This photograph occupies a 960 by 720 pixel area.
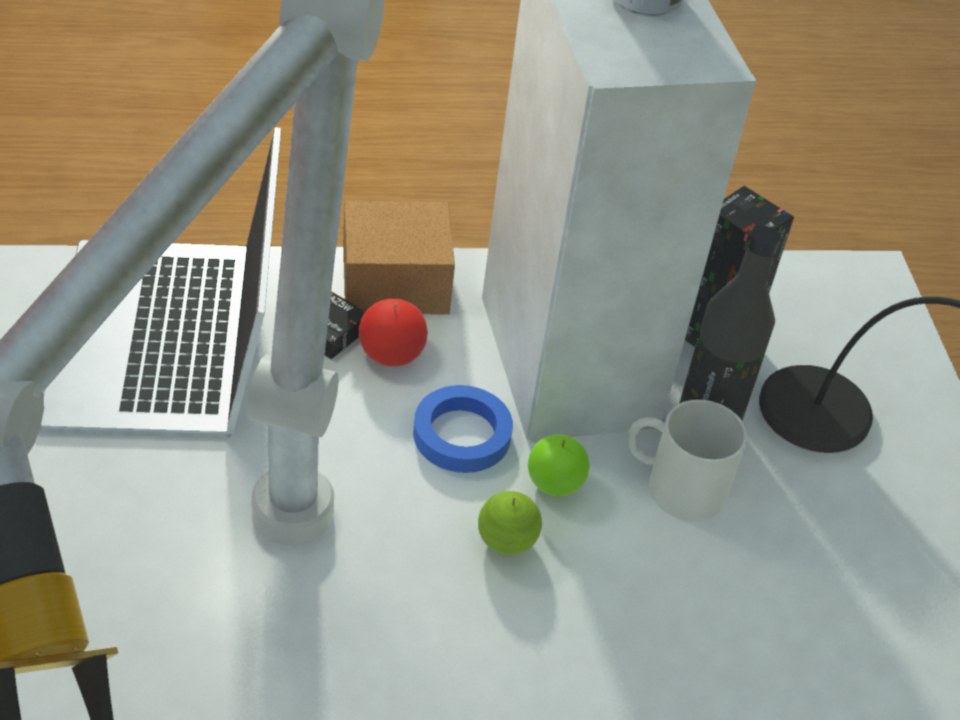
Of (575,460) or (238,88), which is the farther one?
(575,460)

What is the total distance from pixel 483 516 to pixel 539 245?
0.294 m

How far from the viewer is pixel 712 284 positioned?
1.722m

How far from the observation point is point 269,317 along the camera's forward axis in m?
1.764

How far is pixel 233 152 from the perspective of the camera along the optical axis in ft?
3.825

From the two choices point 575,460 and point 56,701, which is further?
point 575,460

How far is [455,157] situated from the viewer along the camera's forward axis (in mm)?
3128

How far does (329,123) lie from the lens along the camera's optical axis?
4.101ft

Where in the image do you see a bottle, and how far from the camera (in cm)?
(735, 331), 154.3 cm

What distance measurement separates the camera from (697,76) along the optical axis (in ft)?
4.413

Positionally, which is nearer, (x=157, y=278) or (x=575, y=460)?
(x=575, y=460)

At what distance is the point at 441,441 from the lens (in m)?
1.618

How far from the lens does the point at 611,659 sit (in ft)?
4.809

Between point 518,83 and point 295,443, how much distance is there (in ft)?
1.511

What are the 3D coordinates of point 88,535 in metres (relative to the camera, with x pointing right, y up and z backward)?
(-0.411, -0.184, -1.511)

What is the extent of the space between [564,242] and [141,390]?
1.744 ft

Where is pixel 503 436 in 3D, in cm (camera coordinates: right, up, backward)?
(2.7, -8.7, -163.2)

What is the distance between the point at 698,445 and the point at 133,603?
64.5 centimetres
